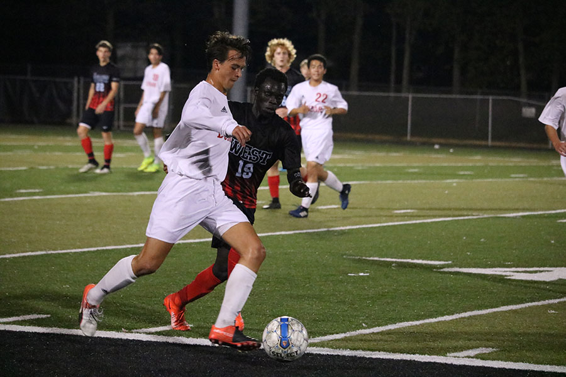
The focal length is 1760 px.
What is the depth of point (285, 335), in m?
10.430
